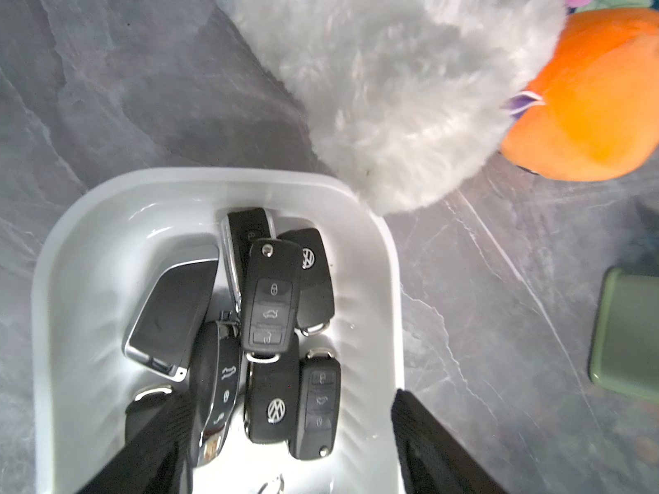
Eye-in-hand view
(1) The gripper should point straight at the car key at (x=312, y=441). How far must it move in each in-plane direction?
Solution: Right 0.4 inches, then down 4.2 inches
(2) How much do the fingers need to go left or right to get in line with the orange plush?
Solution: Right 7.8 inches
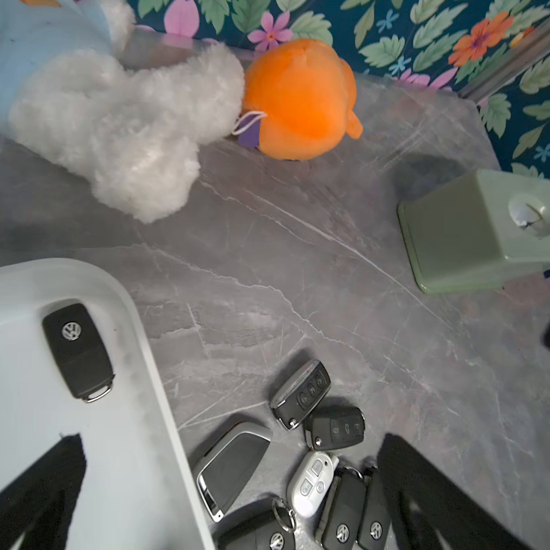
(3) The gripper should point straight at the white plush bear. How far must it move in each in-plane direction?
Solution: Left 5.3 inches, then up 4.5 inches
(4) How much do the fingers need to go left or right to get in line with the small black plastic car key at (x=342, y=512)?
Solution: Right 3.7 inches
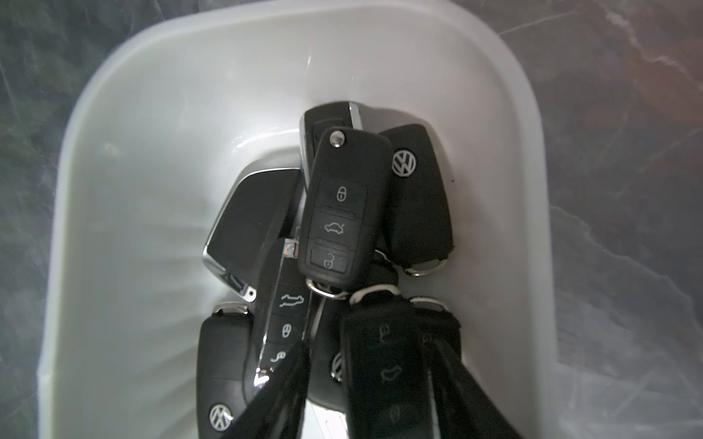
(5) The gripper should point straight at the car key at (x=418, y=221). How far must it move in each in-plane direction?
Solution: Right 1.0 inches, then up 1.4 inches
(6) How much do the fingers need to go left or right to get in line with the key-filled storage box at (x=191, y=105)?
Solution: Left 3.0 inches
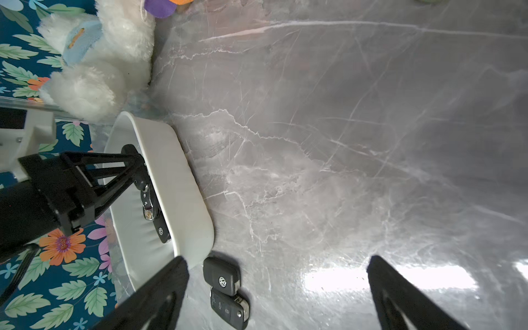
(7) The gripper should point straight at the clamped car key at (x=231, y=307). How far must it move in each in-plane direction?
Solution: Left 1.9 inches, then down 6.7 inches
